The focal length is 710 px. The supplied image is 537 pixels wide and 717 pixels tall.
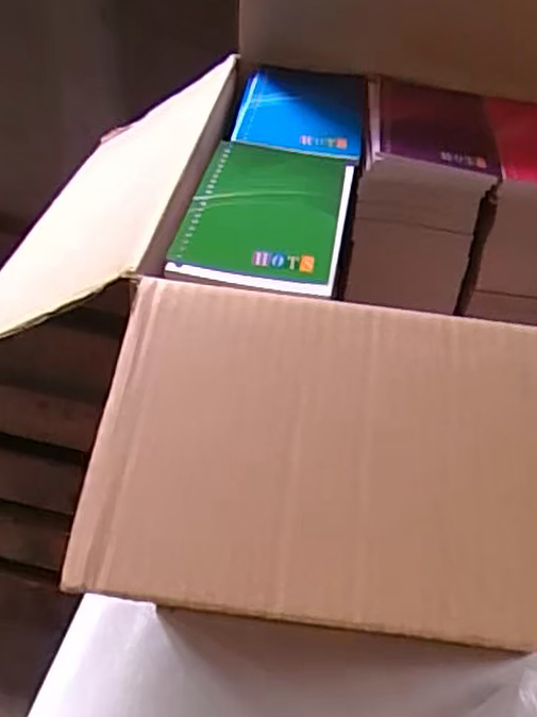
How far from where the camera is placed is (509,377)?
307 millimetres

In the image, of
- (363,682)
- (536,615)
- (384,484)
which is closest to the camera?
(536,615)

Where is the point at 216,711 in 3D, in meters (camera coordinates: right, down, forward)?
(-0.034, 0.231, 0.477)

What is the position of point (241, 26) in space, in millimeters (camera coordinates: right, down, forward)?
(-31, -397, 842)

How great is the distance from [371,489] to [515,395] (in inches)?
3.00

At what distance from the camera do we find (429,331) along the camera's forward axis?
31.4cm

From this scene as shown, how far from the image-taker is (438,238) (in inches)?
18.48

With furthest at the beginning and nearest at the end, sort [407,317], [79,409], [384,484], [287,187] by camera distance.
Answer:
[79,409] > [287,187] > [407,317] > [384,484]

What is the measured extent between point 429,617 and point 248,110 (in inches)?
13.63

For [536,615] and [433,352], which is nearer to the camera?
[536,615]

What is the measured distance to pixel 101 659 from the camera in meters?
0.498

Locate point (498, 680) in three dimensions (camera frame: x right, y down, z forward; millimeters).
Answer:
(158, 221, 490)

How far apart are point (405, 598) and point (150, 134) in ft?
1.365

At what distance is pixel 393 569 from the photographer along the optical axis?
10.59 inches

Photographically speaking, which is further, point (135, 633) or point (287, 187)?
point (135, 633)

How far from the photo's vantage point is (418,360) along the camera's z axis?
1.004 feet

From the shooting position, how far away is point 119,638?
50.7 cm

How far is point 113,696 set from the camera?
482 millimetres

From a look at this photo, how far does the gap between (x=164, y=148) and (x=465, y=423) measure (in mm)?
354

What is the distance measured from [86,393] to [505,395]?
0.884 meters

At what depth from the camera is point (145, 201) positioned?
1.835ft

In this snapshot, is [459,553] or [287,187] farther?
[287,187]

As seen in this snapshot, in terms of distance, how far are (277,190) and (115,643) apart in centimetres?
32.8
